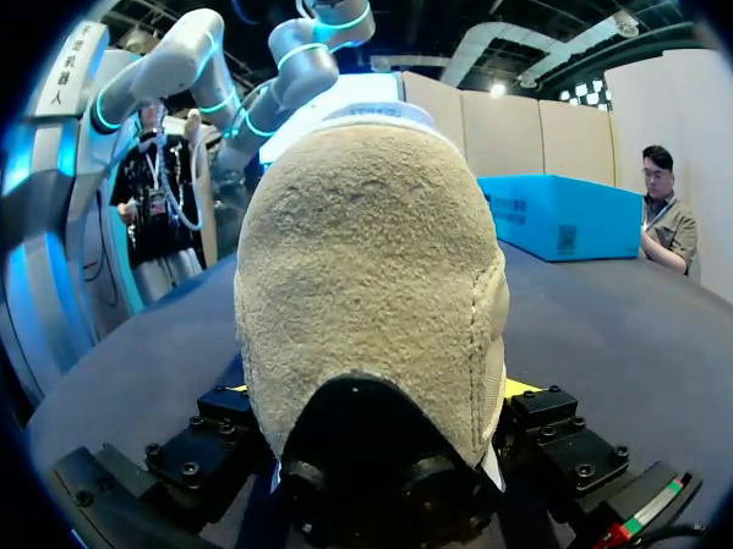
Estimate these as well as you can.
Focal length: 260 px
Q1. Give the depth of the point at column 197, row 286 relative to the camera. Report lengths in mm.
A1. The point at column 197, row 286 sits about 372 mm away.

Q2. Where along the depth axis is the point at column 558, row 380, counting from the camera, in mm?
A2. The depth is 117 mm.

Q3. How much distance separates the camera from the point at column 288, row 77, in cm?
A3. It's 35 cm away.

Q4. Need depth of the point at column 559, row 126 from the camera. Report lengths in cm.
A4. The point at column 559, row 126 sits about 165 cm away.

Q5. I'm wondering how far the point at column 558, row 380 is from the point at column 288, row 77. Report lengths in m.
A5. Around 0.55 m.

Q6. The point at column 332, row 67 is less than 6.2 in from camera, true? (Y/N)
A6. N

